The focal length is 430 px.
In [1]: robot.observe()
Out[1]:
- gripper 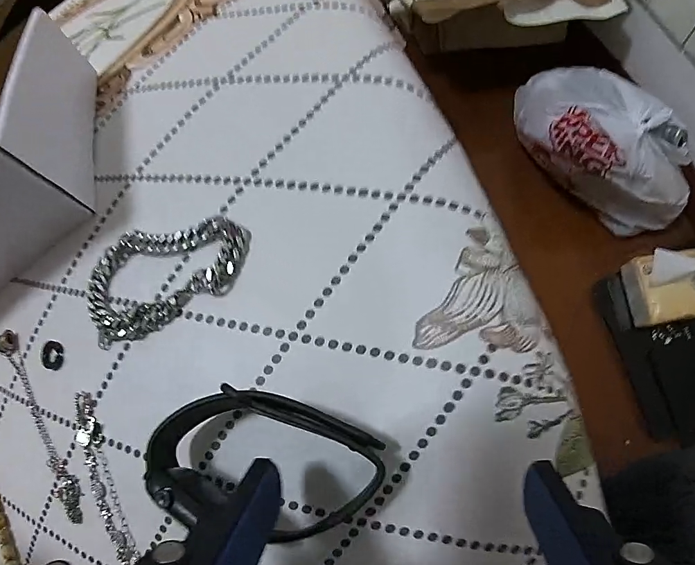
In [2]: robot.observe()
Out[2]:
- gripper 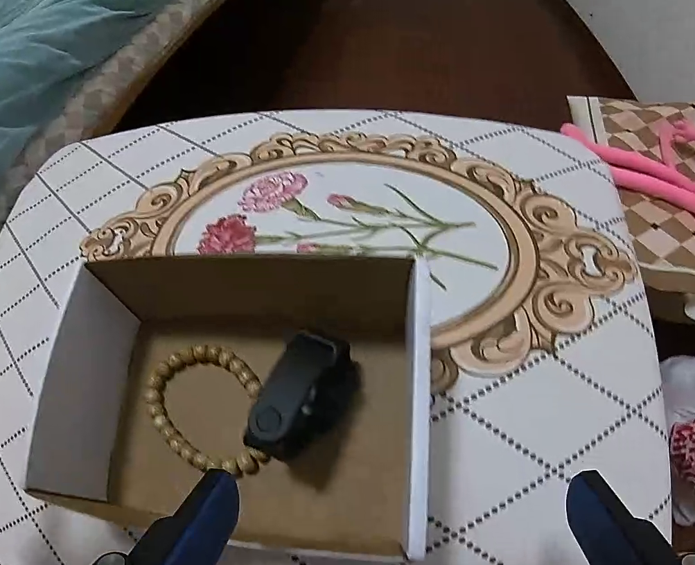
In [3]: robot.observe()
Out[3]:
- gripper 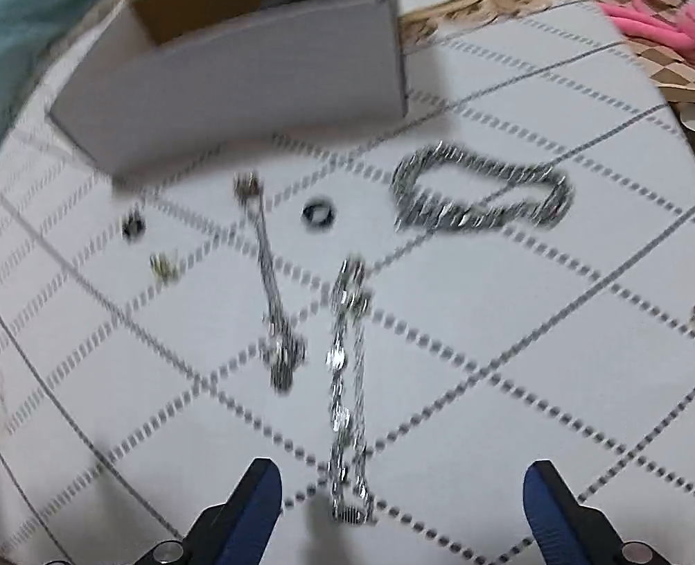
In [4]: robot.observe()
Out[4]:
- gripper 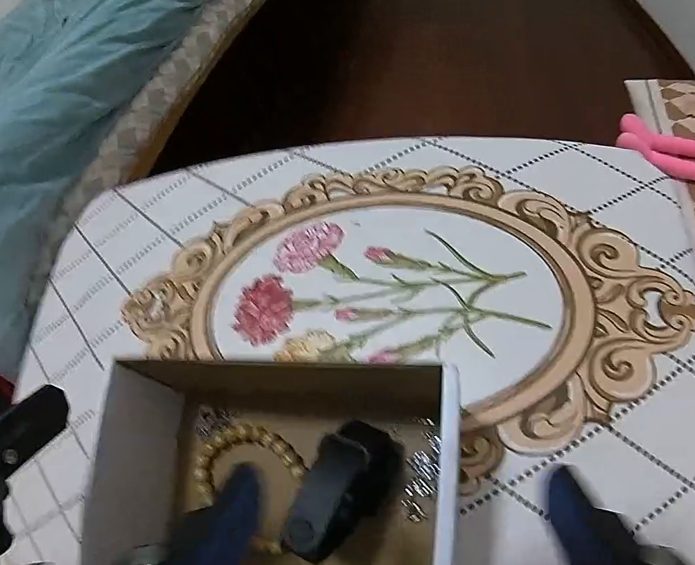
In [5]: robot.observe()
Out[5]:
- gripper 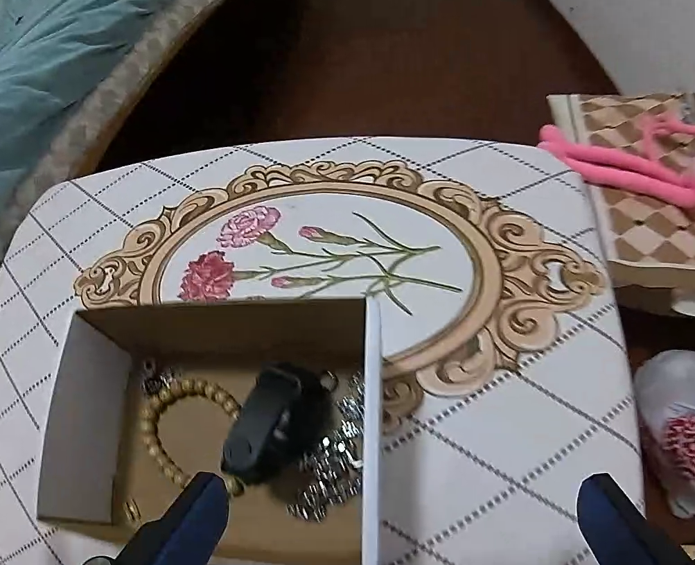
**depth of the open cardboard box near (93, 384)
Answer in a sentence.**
The open cardboard box near (93, 384) has a depth from the camera of 226 millimeters.

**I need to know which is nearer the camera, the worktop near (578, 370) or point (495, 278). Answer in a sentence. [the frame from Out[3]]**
Out of the worktop near (578, 370) and point (495, 278), closest to the camera is the worktop near (578, 370).

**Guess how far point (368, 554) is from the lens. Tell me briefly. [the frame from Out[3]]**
The z-distance from the camera to point (368, 554) is 123 millimeters.

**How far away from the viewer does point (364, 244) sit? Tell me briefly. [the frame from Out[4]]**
Point (364, 244) appears at a camera distance of 281 millimeters.

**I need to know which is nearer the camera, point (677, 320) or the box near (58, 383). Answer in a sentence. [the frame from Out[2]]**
Between point (677, 320) and the box near (58, 383), the one that comes first in depth is the box near (58, 383).

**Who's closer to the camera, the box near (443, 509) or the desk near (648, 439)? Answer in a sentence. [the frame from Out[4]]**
Of the two, the box near (443, 509) and the desk near (648, 439), the one nearest the camera is the box.

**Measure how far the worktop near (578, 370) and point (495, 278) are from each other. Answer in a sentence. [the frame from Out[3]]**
Measured point to point, the worktop near (578, 370) and point (495, 278) are 47 millimeters apart.

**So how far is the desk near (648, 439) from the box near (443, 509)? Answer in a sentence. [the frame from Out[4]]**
From the desk near (648, 439) to the box near (443, 509) it is 133 millimeters.

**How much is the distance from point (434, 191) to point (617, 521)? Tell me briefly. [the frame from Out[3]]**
Between point (434, 191) and point (617, 521), the distance is 150 millimeters.

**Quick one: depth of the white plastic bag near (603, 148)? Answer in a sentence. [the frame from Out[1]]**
Seen from the camera, the white plastic bag near (603, 148) lies at a depth of 441 millimeters.

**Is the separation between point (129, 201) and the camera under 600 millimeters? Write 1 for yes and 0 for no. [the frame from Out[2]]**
1

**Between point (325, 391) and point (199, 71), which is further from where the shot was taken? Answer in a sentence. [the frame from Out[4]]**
Given point (199, 71) and point (325, 391), the farther one from the lens is point (199, 71).

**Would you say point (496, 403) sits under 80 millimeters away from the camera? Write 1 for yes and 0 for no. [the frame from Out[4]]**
0

